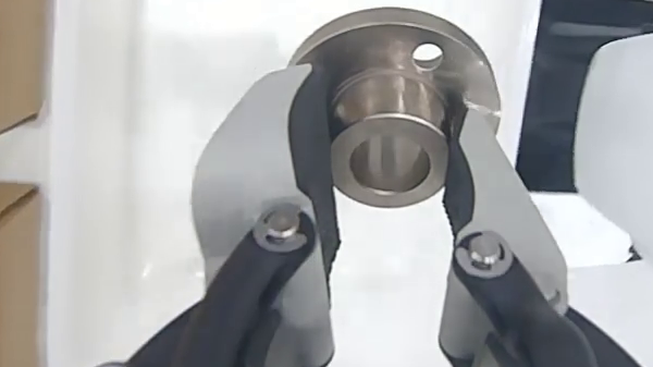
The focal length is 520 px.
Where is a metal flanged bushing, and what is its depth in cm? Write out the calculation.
Location: (397, 71)
Opposite edges: (372, 10), (436, 192)
Size in pixels = √((436 - 372)² + (192 - 10)²) = 193 px
Real size ≈ 4.9 cm
Distance from the camera = focal length × real size / size in pixels = 520 × 4.9 / 193 = 13.2 cm
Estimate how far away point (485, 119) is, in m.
0.14
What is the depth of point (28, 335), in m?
0.27
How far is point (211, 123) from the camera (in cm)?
30.1
